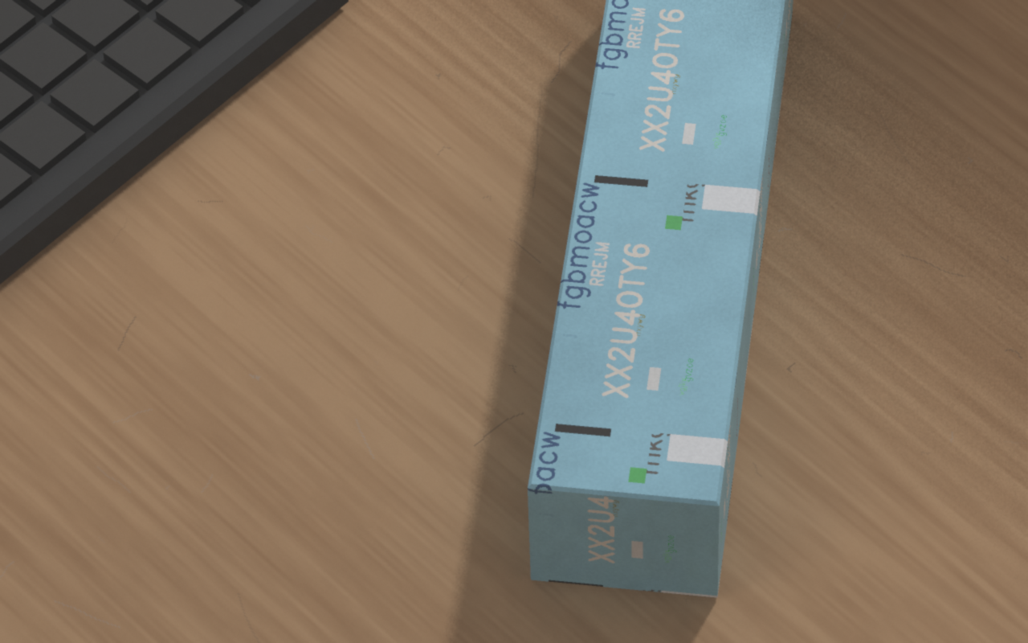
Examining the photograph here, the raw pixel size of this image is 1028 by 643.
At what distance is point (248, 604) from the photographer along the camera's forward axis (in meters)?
1.135

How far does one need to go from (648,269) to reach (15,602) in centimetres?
17.1

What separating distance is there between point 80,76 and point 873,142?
0.203 metres

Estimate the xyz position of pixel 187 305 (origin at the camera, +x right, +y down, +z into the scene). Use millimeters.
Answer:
(-82, -4, 1191)

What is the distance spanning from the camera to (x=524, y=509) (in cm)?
115.0

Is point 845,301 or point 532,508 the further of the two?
point 845,301

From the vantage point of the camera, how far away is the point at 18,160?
1204mm

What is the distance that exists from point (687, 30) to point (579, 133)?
0.156ft

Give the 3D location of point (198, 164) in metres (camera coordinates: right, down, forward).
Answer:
(-0.081, -0.040, 1.220)

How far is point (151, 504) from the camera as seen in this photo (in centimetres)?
115.3

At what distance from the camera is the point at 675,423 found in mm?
1117

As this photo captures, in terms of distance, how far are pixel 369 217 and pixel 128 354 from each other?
0.239 ft

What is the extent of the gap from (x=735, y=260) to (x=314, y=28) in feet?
0.514

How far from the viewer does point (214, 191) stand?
3.983 ft

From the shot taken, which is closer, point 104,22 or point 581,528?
point 581,528

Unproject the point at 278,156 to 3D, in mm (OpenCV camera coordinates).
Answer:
(-60, -42, 1221)

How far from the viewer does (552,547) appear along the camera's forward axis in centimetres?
112.4

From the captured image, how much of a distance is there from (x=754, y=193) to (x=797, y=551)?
0.089 m

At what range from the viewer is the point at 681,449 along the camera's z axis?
3.648 ft

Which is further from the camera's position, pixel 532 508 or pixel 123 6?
pixel 123 6

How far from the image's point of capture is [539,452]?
1112 mm
